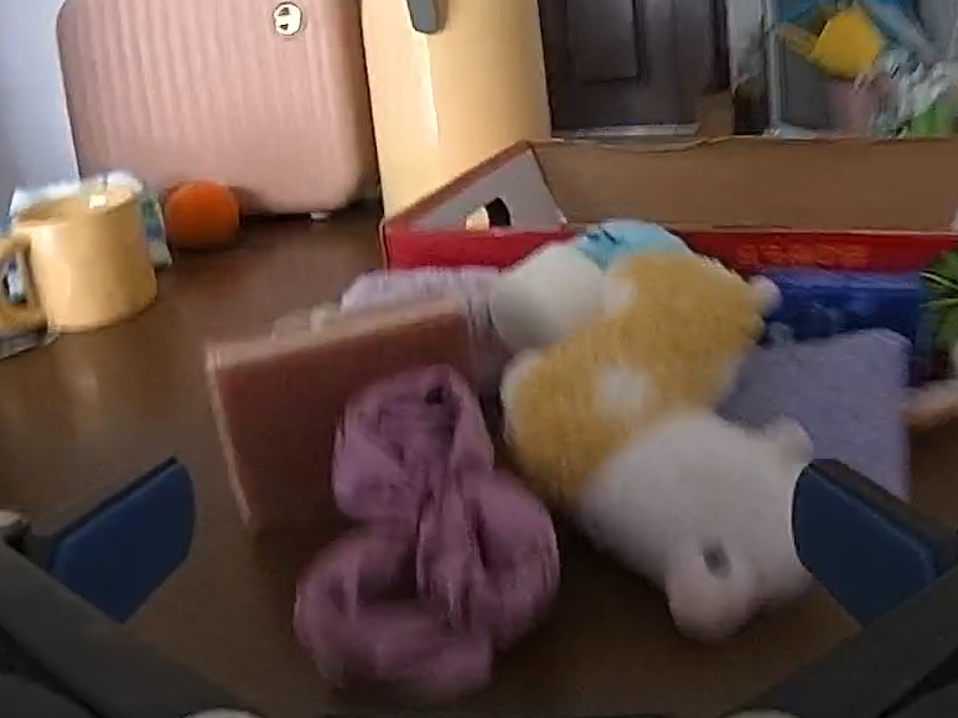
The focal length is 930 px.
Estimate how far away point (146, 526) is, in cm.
11.3
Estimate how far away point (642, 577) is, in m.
0.285
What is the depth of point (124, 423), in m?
0.432
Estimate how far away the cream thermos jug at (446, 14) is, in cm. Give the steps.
True size ≈ 13.1 cm
Edge pixels: (363, 25), (535, 4)
Apparent size = sqrt((535 - 363)^2 + (25 - 4)^2) = 173 px
Depth = focal length * true size / apparent size = 930 * 13.1 / 173 = 70.4 cm
